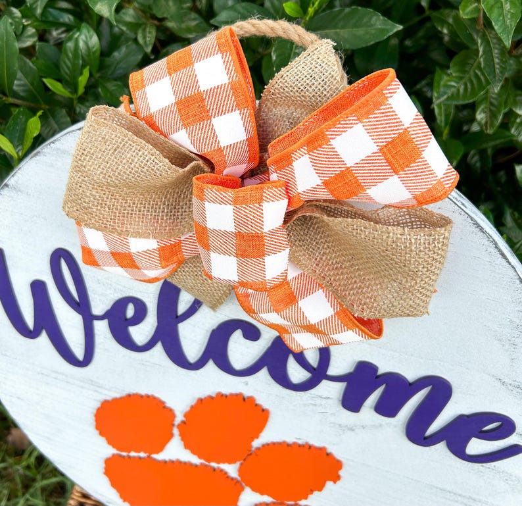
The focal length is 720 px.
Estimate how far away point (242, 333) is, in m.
0.600
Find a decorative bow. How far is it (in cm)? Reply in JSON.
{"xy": [271, 205], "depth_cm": 42.8}
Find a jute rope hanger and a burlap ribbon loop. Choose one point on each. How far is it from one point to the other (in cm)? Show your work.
Jute rope hanger: pixel (276, 31), depth ≈ 45.5 cm
Burlap ribbon loop: pixel (371, 254), depth ≈ 46.2 cm
Offset in the image plane ≈ 15.3 cm
Depth offset = 46.2 - 45.5 = 0.7 cm
Straight-line distance = √(offset in the image plane² + depth offset²) = √(15.3² + 0.7²) = 15.3 cm
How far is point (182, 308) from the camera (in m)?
0.601
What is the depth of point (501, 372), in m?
0.558
